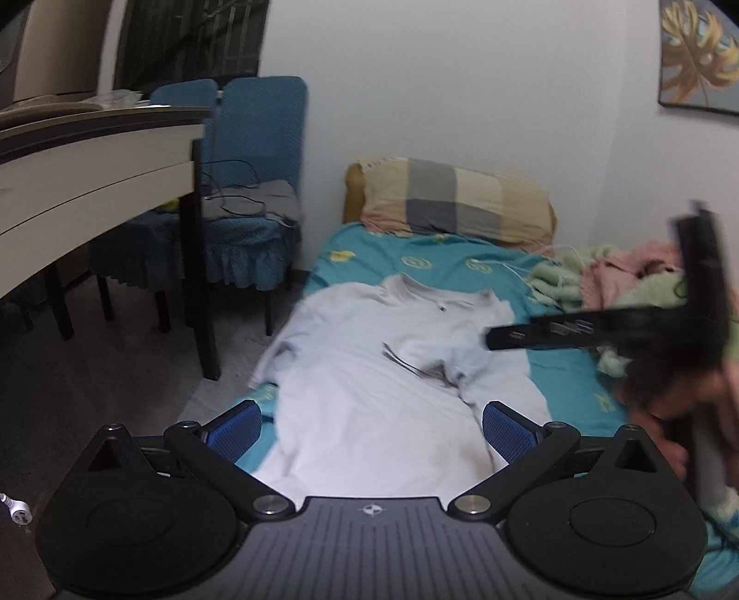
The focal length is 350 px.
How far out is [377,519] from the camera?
5.8 centimetres

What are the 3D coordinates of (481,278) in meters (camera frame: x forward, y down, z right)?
(0.851, -0.113, 0.279)

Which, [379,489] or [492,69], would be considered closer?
[379,489]

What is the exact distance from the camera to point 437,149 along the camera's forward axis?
47.88 inches

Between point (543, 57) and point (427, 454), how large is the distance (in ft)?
4.973

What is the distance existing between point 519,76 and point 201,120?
1194mm

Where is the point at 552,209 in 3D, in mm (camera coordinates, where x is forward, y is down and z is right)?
(1235, -466, 744)

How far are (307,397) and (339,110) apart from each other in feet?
3.926

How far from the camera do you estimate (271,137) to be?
1182 millimetres

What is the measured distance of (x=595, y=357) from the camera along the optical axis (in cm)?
64.1

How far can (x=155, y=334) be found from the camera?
110.6 centimetres

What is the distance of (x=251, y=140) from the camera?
3.851ft

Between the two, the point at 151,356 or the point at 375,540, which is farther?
the point at 151,356

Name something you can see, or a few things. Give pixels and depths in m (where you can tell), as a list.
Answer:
- white T-shirt [379, 383]: 0.447 m
- white desk [93, 176]
- plaid pillow [453, 203]: 1.073 m
- teal bed sheet [573, 383]: 0.530 m

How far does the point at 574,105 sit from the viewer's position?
105.3 centimetres

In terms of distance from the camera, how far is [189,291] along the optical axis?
819mm

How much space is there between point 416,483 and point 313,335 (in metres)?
0.291

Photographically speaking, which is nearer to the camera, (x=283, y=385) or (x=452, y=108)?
(x=283, y=385)
